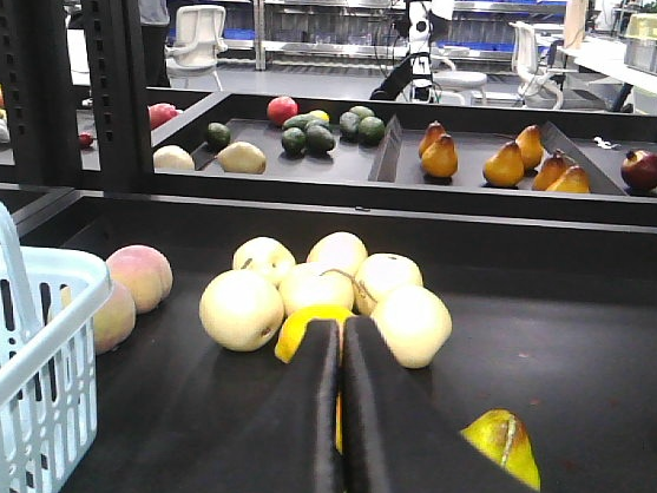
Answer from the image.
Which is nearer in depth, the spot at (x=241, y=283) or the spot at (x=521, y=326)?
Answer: the spot at (x=241, y=283)
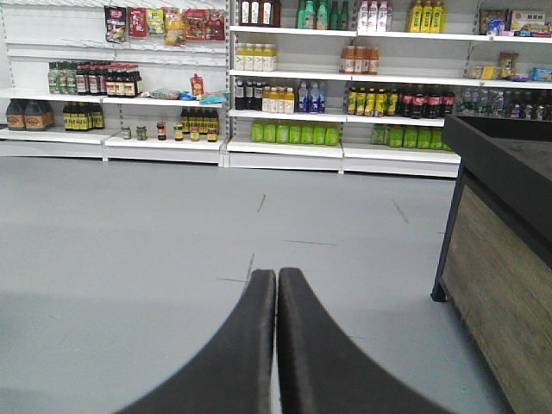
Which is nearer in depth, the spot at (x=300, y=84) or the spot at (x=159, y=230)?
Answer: the spot at (x=159, y=230)
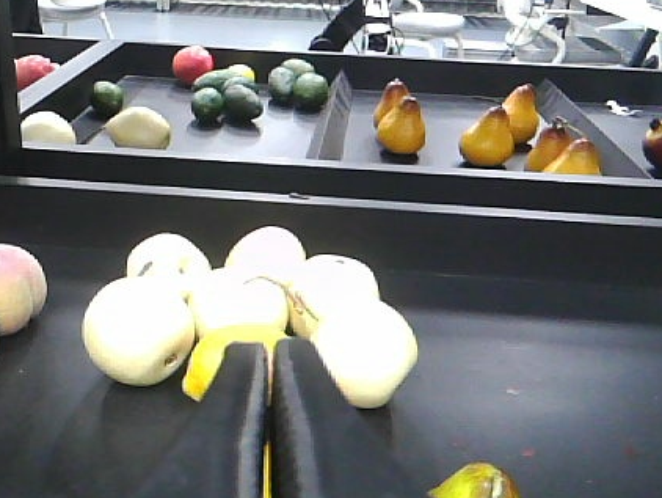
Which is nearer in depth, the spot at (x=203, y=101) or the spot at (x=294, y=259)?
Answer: the spot at (x=294, y=259)
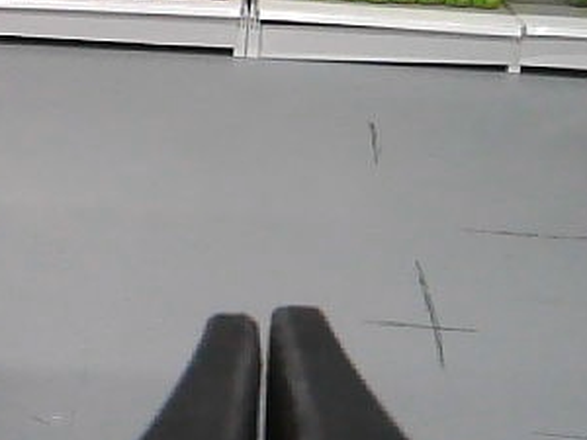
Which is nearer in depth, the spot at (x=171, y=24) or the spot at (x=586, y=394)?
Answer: the spot at (x=586, y=394)
